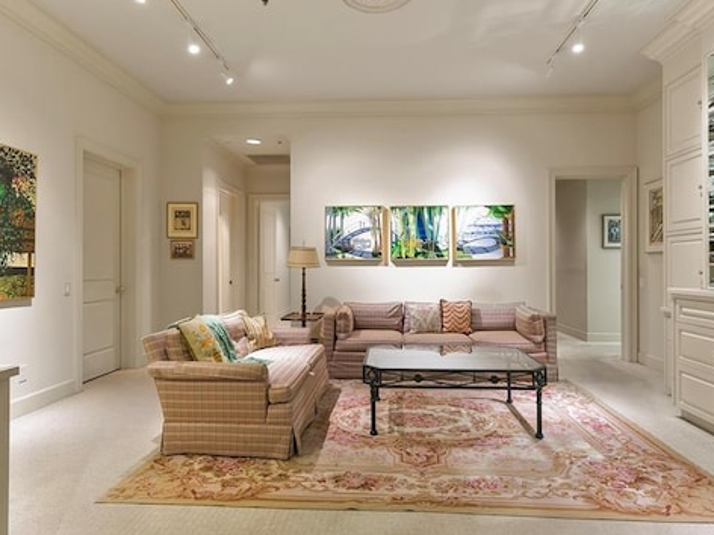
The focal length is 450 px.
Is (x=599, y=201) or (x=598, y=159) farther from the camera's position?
(x=599, y=201)

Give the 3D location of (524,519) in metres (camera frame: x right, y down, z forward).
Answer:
(0.76, 1.14, 2.04)

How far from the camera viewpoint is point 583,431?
10.2 feet

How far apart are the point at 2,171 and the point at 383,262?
12.3ft

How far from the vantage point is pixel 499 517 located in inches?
81.0

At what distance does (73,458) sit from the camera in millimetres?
2723

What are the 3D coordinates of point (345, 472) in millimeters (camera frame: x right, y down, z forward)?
(-62, 1139, 2512)

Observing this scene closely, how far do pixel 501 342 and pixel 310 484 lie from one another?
8.96 ft

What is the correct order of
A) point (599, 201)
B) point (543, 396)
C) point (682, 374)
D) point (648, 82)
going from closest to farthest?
point (682, 374), point (543, 396), point (648, 82), point (599, 201)

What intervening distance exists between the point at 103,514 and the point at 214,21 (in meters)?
3.54

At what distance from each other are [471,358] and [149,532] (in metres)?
2.30

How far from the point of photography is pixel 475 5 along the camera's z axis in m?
3.41

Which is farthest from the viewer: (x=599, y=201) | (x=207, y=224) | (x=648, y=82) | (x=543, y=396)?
(x=599, y=201)

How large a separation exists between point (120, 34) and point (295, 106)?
207 centimetres

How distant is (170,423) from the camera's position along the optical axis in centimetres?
274

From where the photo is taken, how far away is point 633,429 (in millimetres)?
3124

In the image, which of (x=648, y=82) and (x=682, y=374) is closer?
(x=682, y=374)

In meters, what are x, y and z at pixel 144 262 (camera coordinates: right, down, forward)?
(-2.47, -0.06, 5.27)

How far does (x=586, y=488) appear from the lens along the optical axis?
7.57 ft

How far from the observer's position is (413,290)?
218 inches

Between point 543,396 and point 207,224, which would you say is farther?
point 207,224

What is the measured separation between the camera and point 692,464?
258cm

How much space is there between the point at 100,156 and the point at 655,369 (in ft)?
20.5
